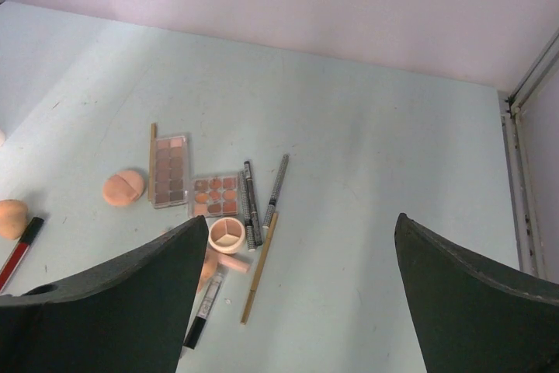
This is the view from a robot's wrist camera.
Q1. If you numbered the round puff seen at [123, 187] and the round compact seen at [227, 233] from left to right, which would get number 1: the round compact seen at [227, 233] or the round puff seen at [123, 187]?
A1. the round puff

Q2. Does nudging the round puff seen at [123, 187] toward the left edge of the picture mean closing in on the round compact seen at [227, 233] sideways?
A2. no

